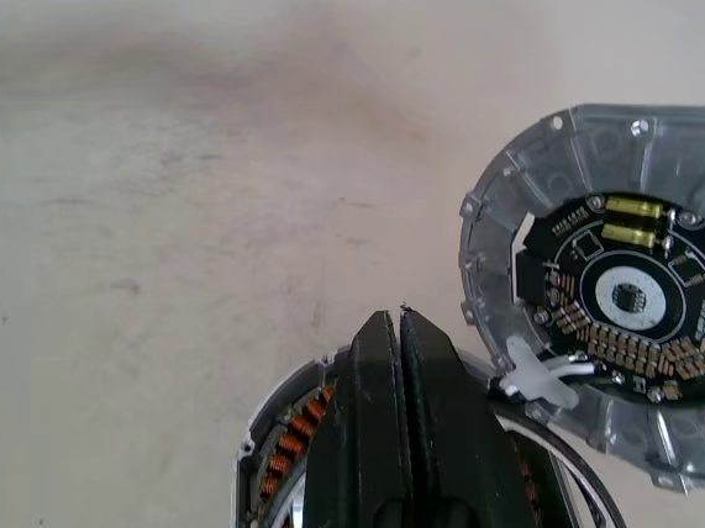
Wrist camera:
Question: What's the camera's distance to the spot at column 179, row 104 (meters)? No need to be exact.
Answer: About 0.26 m.

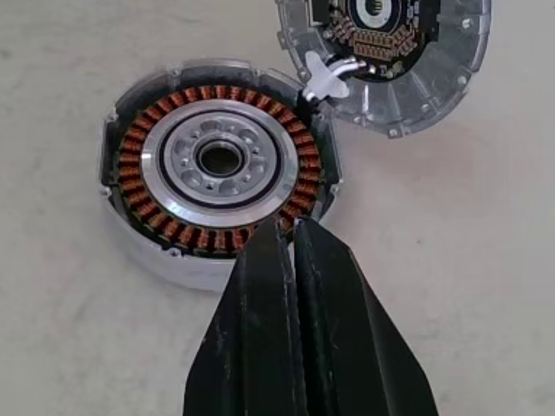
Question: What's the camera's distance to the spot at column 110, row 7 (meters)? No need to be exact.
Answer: About 0.29 m.

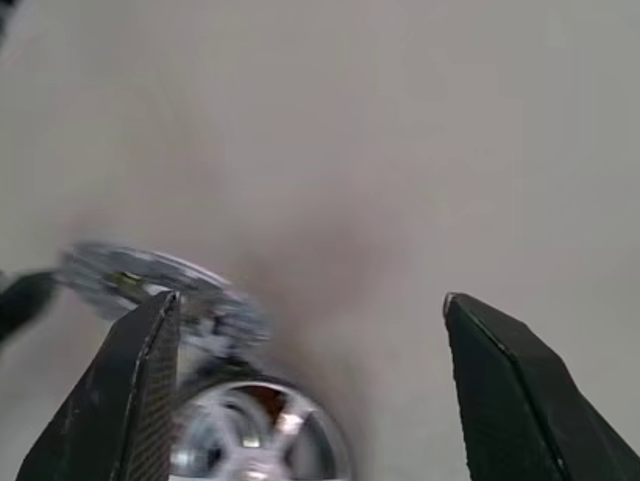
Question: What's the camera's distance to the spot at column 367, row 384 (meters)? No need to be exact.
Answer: About 0.27 m.

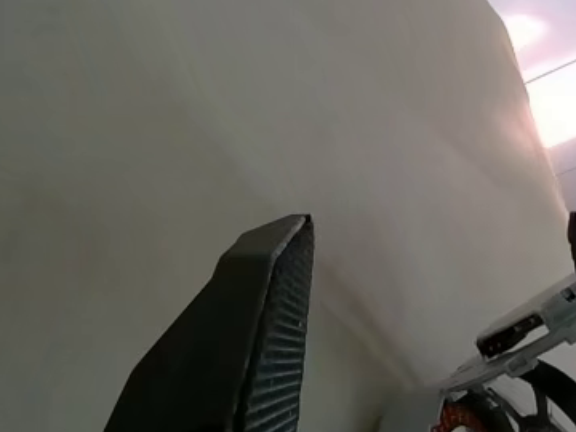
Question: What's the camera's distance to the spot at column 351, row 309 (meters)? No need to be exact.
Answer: About 0.26 m.

